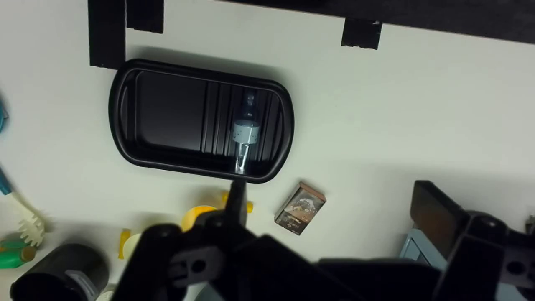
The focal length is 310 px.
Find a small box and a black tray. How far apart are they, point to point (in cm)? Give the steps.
Small box: at (303, 204), depth ≈ 47.3 cm
Black tray: at (175, 101), depth ≈ 44.3 cm
Offset across the image ≈ 24.2 cm
Depth offset = 47.3 − 44.3 = 3.0 cm
Straight-line distance = √(offset across the image² + depth offset²) = √(24.2² + 3.0²) = 24.4 cm
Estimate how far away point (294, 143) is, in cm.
46.1
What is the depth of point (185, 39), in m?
0.413
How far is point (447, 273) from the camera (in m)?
0.080
